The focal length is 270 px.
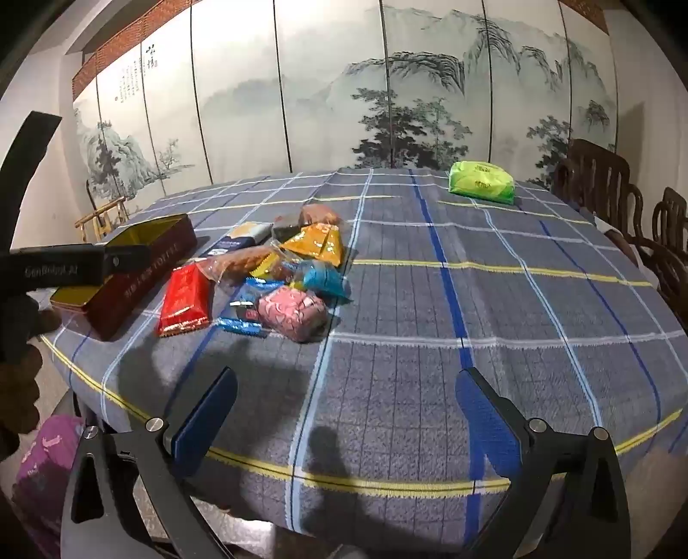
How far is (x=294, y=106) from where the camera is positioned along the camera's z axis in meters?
1.004

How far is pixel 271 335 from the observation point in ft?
0.687

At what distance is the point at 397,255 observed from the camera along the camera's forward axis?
294 mm

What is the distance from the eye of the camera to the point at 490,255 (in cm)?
28.5

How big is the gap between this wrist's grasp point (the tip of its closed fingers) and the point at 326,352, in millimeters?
66

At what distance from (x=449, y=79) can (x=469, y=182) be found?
85.2cm

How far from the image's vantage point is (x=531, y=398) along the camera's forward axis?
0.138m

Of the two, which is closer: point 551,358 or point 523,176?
point 551,358

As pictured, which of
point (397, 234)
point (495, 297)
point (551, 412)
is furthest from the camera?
point (397, 234)

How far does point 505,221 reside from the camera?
0.365 m

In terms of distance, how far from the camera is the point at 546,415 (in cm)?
12.5

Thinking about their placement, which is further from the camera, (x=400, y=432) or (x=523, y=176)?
(x=523, y=176)

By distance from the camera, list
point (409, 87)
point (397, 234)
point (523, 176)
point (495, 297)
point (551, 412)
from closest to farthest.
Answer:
1. point (551, 412)
2. point (495, 297)
3. point (397, 234)
4. point (409, 87)
5. point (523, 176)

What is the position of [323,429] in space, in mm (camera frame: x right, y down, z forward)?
(-13, 83, 144)

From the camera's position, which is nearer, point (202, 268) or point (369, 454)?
point (369, 454)

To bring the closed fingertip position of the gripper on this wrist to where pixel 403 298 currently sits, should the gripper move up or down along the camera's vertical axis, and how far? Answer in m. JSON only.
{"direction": "up", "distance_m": 0.031}

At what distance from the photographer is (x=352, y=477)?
0.119m

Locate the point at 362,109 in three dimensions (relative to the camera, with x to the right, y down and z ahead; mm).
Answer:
(76, -804, 972)

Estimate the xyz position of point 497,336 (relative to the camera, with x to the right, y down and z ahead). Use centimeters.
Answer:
(12.3, 3.6, 18.7)

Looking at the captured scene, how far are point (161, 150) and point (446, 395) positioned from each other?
188.6cm

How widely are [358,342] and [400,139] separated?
1132mm

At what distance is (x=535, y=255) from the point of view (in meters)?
0.281

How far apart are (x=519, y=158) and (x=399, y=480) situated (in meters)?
1.446

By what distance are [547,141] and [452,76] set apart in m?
0.592

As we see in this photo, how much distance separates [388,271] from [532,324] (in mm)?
153

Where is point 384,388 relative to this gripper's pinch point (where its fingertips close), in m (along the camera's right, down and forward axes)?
(0.024, 0.027, 0.034)

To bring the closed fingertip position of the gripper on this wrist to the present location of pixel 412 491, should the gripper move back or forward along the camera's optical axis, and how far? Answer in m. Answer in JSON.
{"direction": "back", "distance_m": 0.020}
